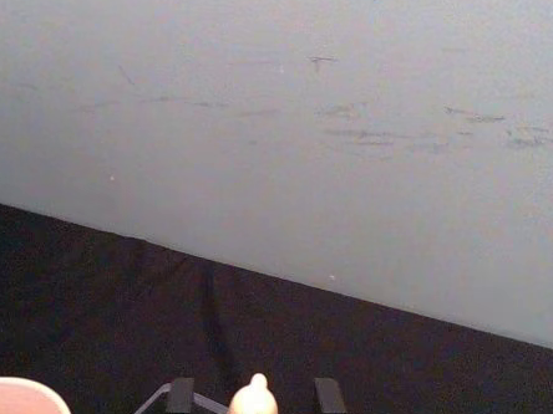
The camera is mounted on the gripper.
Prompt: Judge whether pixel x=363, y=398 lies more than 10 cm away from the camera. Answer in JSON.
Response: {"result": true}

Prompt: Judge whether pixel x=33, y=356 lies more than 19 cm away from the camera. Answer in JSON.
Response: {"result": true}

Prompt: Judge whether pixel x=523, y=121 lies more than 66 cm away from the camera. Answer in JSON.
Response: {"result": false}

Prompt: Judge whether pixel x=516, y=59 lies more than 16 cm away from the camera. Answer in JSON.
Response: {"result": true}

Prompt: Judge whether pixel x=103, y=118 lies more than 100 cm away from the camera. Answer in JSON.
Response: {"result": false}

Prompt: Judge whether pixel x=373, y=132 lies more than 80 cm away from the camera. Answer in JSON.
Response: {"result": false}

